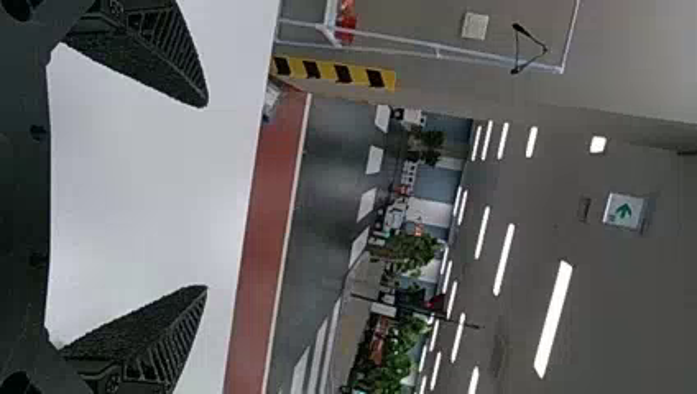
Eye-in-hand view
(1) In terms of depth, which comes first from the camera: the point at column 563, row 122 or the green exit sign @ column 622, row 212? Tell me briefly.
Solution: The point at column 563, row 122, it seems.
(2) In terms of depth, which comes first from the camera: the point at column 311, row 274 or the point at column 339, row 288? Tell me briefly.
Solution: The point at column 311, row 274, it seems.
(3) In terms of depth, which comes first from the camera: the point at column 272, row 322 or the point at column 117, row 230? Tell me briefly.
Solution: The point at column 117, row 230, it seems.
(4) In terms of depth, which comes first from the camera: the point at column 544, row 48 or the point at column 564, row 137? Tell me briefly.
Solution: The point at column 544, row 48, it seems.
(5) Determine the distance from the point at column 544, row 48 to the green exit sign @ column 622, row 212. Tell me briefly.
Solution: ~1.67 m
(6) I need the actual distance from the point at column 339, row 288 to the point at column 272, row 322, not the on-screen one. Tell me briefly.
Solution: approx 3.03 m
